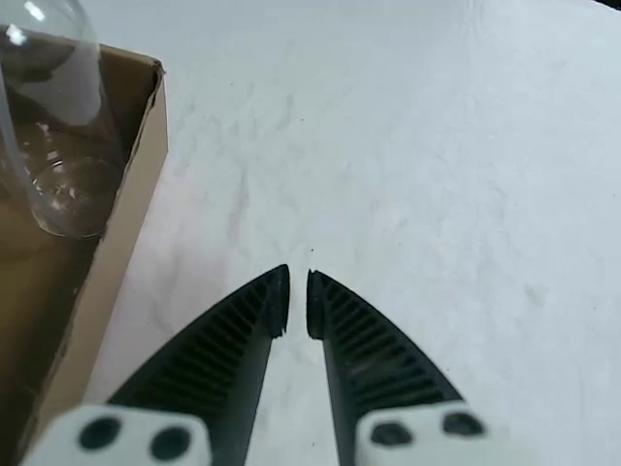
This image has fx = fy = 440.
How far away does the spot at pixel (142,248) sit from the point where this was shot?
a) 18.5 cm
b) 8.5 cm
a) 18.5 cm
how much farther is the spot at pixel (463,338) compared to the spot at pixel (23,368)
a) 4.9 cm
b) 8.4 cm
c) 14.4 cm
a) 4.9 cm
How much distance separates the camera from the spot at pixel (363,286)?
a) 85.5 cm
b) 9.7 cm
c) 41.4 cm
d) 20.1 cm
d) 20.1 cm
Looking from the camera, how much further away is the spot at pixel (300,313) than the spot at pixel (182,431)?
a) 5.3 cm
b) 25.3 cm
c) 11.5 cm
c) 11.5 cm
